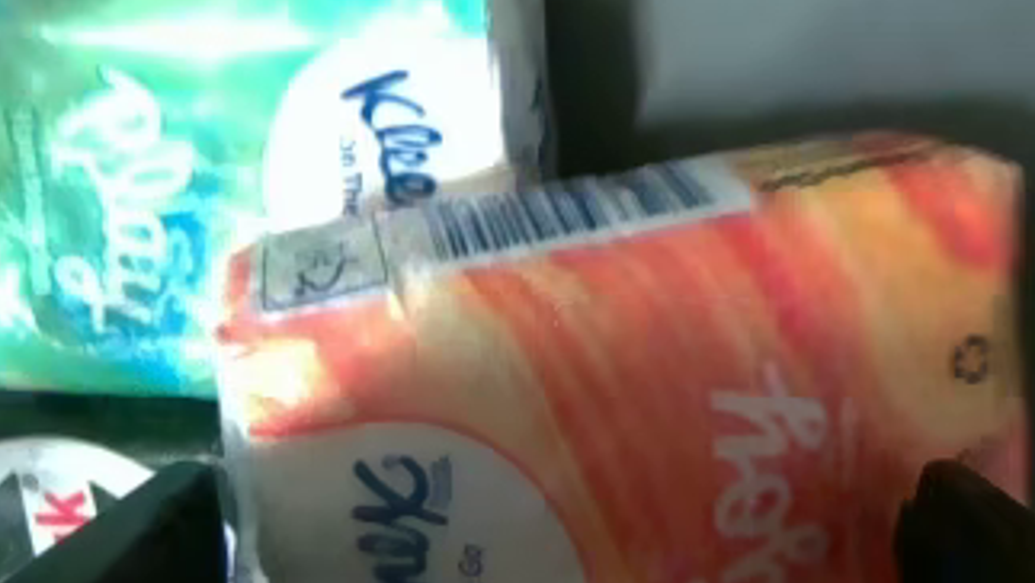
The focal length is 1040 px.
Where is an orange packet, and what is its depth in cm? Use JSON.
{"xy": [604, 389], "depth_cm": 8.6}
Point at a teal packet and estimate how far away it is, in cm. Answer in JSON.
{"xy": [165, 94], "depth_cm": 11.2}
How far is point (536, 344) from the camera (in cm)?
8.6
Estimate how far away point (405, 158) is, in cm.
10.8
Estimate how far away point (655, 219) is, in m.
0.09
